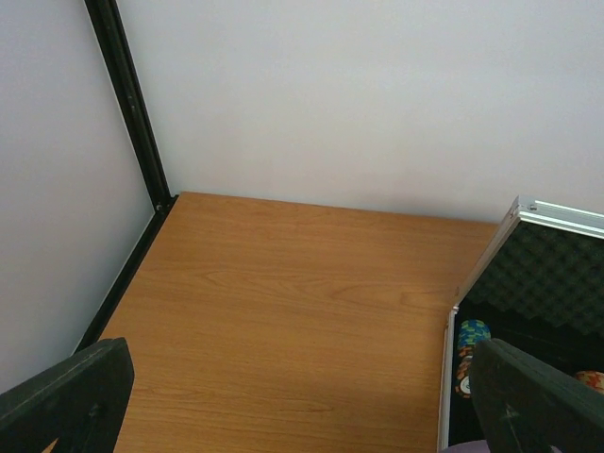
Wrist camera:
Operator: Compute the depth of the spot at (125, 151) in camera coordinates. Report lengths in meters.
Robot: 0.621 meters.
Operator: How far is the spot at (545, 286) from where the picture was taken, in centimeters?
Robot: 42.8 centimeters.
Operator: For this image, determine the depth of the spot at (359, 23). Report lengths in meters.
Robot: 0.486 meters.
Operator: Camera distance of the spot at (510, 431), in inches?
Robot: 3.1 inches.
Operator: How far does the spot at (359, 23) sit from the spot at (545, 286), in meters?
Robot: 0.403 meters.
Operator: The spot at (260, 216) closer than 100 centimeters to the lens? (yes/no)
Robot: Yes.
